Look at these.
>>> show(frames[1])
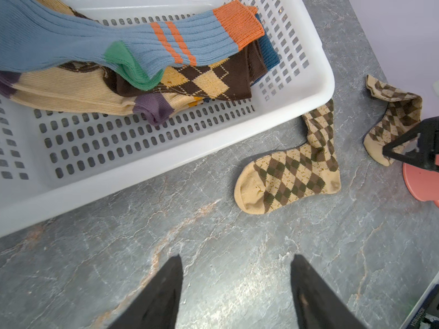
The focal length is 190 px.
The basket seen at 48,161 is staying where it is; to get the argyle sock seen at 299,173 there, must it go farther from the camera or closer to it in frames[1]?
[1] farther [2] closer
2
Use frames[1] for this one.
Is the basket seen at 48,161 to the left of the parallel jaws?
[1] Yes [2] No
1
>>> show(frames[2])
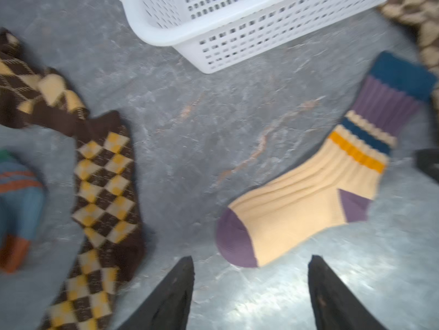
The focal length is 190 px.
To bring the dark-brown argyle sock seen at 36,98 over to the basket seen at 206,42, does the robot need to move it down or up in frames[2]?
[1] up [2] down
1
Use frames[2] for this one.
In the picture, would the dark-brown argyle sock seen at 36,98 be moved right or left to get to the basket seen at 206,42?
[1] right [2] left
1
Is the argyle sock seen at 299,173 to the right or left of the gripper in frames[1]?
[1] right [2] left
1
